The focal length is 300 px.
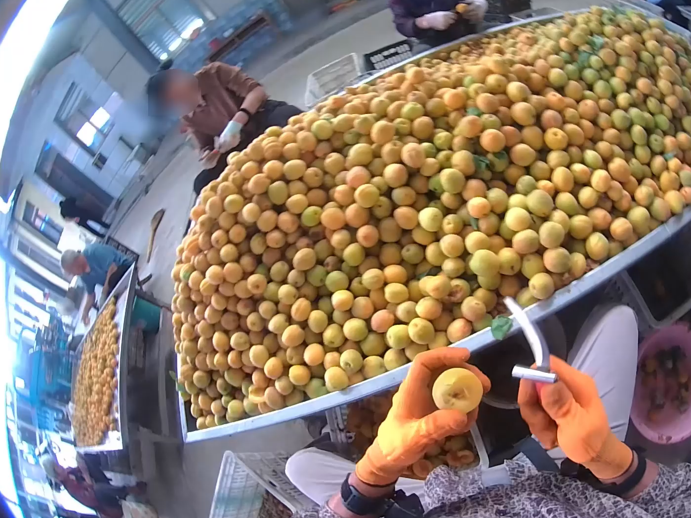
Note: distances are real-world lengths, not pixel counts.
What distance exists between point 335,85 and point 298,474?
79.81 inches

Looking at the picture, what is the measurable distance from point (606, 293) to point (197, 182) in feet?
5.53

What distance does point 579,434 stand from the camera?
152 mm

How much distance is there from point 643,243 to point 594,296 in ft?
1.46

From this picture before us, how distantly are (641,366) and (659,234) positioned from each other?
48.2cm

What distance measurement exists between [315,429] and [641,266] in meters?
1.11

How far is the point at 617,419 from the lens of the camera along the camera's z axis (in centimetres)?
26.5

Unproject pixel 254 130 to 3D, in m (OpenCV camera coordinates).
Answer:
(-0.469, -0.623, 1.352)

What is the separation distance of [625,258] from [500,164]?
287mm

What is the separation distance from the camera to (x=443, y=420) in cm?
21.9

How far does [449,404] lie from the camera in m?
0.22

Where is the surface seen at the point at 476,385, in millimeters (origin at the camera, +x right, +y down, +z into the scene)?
(112, 113, 232)

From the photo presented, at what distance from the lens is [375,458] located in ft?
0.84

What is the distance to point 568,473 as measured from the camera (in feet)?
0.69

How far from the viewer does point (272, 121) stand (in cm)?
133.1

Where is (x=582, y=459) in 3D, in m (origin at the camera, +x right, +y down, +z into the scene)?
(0.183, 0.167, 0.148)

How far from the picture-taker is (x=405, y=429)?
0.23m

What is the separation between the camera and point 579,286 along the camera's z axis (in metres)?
0.38
